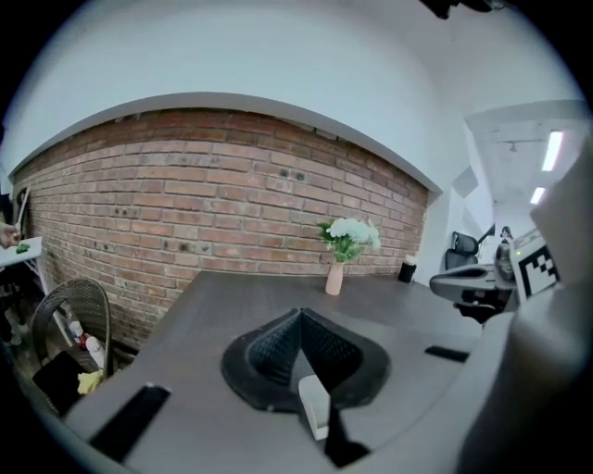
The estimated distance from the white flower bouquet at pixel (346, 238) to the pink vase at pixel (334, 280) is 176 millimeters.
